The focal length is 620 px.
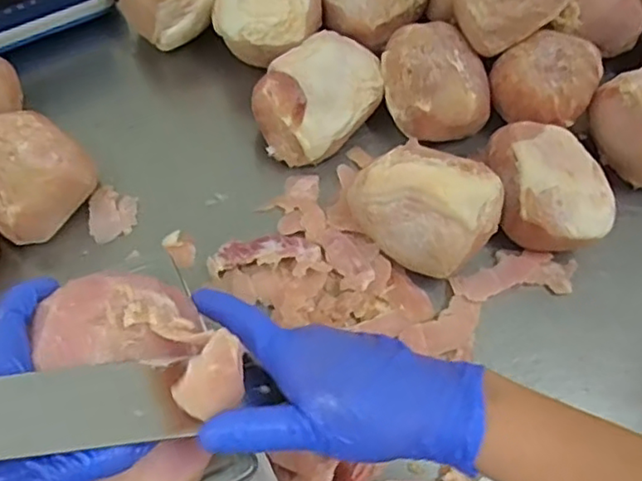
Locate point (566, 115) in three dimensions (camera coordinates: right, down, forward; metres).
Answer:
(0.260, -0.132, 0.657)

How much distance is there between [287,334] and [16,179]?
0.34 metres

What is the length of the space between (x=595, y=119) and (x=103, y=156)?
1.756ft

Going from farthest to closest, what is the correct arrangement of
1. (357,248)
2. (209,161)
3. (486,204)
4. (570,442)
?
(209,161) → (357,248) → (486,204) → (570,442)

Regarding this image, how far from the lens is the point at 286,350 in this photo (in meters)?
0.34

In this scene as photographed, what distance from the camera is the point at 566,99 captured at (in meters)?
0.65

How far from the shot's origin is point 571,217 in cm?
58.5

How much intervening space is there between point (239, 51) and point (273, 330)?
433mm

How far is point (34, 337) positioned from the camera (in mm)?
318

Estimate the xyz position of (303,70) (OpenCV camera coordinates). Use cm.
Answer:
(-1.8, -17.5, 64.0)

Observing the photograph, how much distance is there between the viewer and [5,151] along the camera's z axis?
0.56 m

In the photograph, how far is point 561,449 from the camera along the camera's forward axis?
301mm

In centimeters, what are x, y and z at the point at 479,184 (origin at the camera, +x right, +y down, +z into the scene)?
(14.1, -5.0, 55.0)

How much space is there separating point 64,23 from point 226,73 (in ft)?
0.65

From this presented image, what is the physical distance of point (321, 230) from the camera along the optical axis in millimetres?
627

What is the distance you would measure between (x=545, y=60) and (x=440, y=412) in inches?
19.49

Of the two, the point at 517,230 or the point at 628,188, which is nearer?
the point at 517,230

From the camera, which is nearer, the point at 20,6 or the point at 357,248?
the point at 357,248

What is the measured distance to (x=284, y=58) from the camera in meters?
0.65

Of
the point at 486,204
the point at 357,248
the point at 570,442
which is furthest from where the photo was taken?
the point at 357,248

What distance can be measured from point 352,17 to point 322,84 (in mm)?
115

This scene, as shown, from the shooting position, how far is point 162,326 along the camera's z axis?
330mm

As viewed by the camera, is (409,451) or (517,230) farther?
(517,230)
